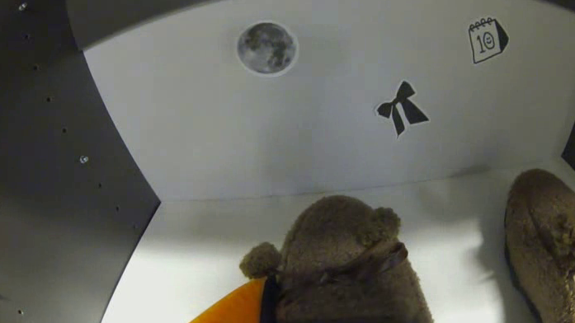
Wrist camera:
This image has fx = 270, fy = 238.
Operator: Give me the depth of the brown fuzzy shoe at 347,256.
Robot: 4.7 inches
Operator: Give me the depth of the white shelf at 186,248.
Robot: 8.1 inches
Operator: Give me the depth of pixel 437,112.
Robot: 7.1 inches
Operator: Give me the depth of pixel 273,149.
Robot: 8.4 inches
Operator: Give me the depth of pixel 381,297.
Robot: 3.5 inches
